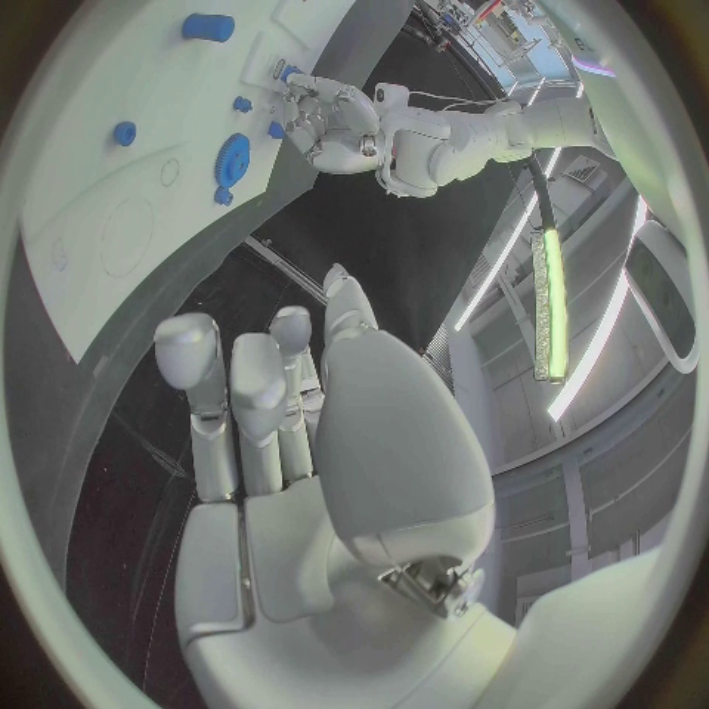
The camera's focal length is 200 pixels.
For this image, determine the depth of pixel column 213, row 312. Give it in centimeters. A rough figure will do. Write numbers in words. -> Sixty-six centimetres
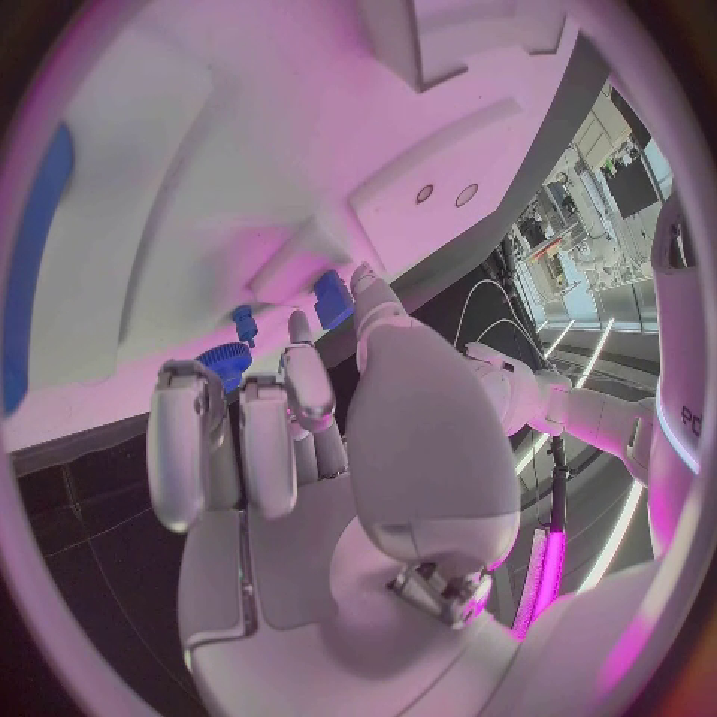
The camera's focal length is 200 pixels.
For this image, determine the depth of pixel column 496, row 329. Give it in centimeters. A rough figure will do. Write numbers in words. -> Fifty-seven centimetres
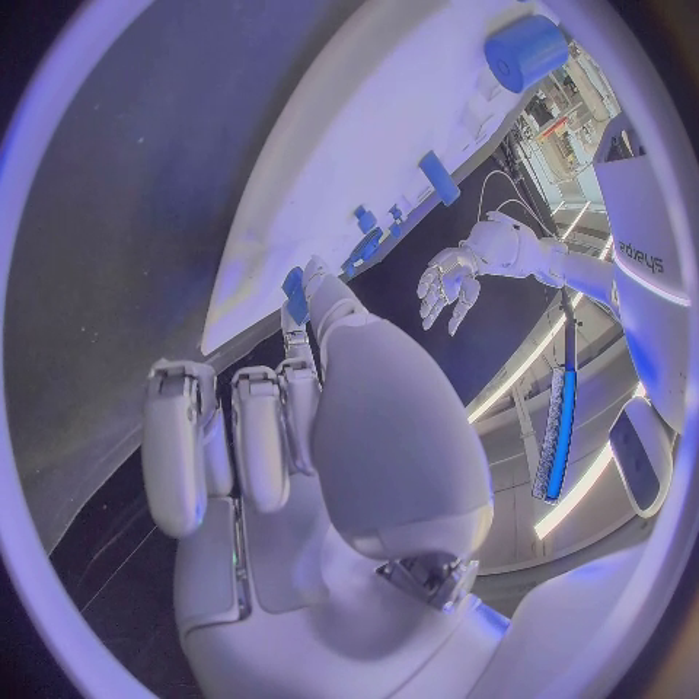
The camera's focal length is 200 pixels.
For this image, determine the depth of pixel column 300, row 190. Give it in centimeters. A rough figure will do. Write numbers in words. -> Seven centimetres
